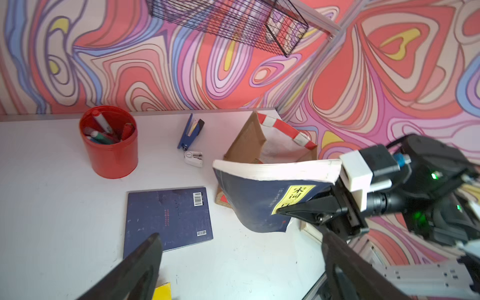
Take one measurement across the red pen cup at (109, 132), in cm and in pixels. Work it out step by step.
Physical size ≈ 17.4 cm
Opposite edges: (100, 106), (124, 176)
Size in pixels = √((124 − 100)² + (176 − 106)²) = 74 px
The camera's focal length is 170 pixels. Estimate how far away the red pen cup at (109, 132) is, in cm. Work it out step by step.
Distance from the camera = focal length × physical size / size in pixels = 170 × 17.4 / 74 = 40.0 cm
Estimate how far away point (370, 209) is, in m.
0.235
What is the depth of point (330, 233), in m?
0.088
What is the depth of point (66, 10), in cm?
35.3
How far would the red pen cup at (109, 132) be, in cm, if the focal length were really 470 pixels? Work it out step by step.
Distance from the camera = focal length × physical size / size in pixels = 470 × 17.4 / 74 = 110.5 cm
